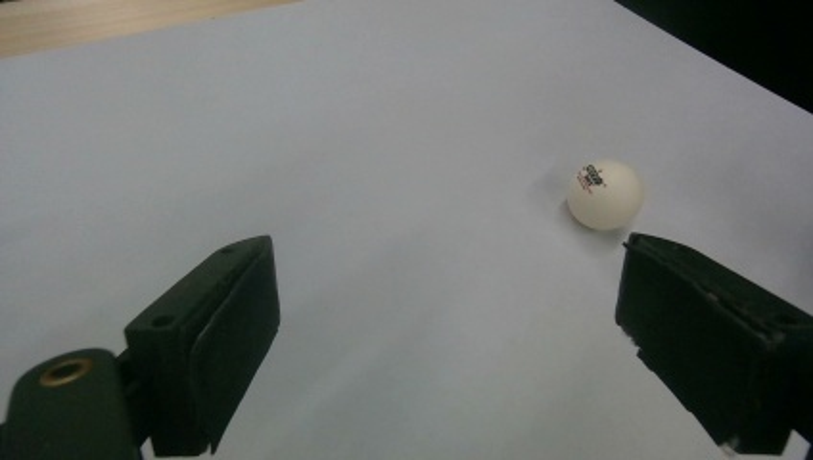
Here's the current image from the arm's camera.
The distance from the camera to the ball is 22.2 centimetres.
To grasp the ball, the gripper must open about 3.8 centimetres.
